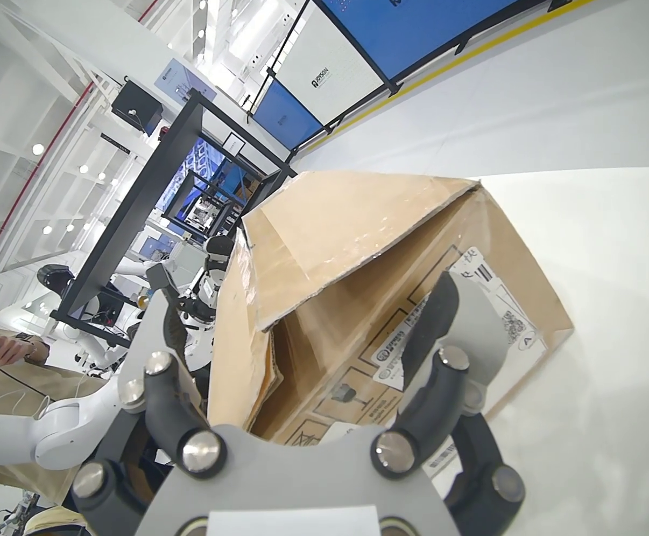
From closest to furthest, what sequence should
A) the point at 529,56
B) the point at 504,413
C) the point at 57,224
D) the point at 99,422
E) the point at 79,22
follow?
the point at 504,413 → the point at 99,422 → the point at 529,56 → the point at 79,22 → the point at 57,224

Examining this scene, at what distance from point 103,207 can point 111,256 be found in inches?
193.09

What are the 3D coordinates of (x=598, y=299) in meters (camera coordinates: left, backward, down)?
(-0.200, -0.189, 0.024)

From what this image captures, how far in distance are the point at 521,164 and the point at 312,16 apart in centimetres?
237.4

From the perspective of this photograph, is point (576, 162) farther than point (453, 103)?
No

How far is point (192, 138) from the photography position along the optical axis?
944mm

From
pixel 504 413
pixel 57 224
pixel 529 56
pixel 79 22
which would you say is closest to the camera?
pixel 504 413

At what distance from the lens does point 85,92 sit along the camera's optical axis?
3454 mm

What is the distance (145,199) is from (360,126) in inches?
100.41

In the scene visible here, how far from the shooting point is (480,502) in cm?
6.2

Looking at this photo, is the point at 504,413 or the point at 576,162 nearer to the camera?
the point at 504,413

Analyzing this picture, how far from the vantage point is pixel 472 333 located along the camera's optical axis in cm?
8.1

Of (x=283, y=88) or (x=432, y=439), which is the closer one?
(x=432, y=439)

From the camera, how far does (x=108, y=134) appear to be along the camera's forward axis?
12.491 feet

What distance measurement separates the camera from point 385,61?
236.3cm

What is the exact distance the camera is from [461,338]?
0.081 m

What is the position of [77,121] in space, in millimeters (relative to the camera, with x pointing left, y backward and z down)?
(3690, -3499, -2176)

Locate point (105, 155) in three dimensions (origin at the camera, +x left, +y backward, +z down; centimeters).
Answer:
(378.1, -416.0, -190.5)

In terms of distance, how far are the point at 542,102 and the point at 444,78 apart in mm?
1068

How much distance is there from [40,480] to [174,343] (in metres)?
0.921

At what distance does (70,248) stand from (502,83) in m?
6.265

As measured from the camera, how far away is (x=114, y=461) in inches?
2.52

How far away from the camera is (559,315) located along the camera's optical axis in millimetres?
180
